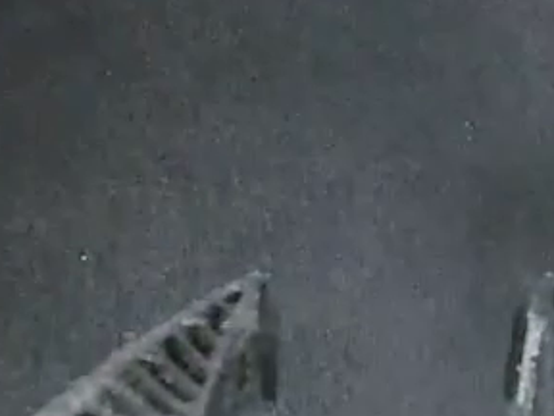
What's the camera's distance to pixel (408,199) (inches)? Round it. About 8in.
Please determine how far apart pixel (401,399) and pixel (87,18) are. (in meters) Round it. The distance is about 0.12m.
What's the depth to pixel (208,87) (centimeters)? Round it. Estimated at 21cm.
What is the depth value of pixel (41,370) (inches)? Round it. About 8in.
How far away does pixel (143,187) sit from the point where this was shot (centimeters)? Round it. 21cm, roughly.
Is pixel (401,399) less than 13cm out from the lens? no
